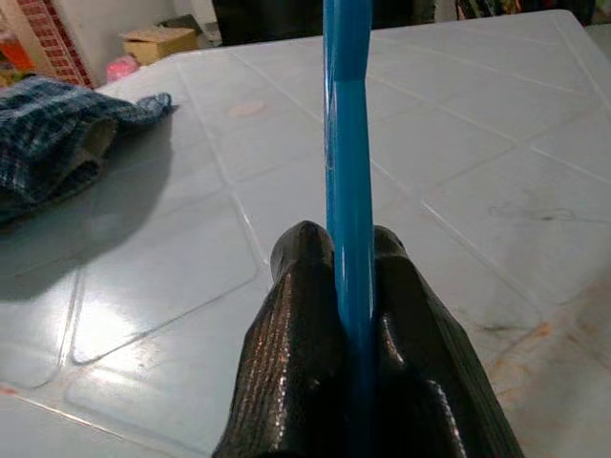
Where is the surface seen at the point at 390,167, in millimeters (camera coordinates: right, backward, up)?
(67, -296, 45)

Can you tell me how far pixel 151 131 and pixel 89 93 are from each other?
0.254ft

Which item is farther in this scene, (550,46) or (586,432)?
(550,46)

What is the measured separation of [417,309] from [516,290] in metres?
0.149

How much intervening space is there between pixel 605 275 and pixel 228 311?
186 millimetres

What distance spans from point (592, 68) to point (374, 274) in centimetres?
47.4

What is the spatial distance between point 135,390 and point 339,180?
152 mm

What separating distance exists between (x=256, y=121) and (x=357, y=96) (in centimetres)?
35.2

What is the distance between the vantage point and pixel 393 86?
444 mm

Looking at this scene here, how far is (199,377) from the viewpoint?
0.173m

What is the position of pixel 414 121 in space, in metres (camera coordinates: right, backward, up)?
(0.103, -0.358, 0.097)

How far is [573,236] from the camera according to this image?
8.26 inches

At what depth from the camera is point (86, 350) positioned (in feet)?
0.639

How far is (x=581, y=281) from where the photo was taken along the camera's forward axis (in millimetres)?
184

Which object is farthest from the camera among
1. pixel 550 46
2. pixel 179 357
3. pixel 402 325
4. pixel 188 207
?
pixel 550 46

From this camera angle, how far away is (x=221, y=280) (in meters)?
0.221

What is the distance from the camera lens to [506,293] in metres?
0.185

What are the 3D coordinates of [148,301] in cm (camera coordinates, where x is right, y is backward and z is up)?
(-8.6, -21.6, -4.2)

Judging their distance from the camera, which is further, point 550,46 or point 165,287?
point 550,46

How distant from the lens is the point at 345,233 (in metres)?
0.068

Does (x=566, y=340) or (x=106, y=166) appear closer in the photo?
(x=566, y=340)

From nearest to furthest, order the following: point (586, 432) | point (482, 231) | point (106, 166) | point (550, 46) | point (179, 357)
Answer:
point (586, 432), point (179, 357), point (482, 231), point (106, 166), point (550, 46)

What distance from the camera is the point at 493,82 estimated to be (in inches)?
16.11
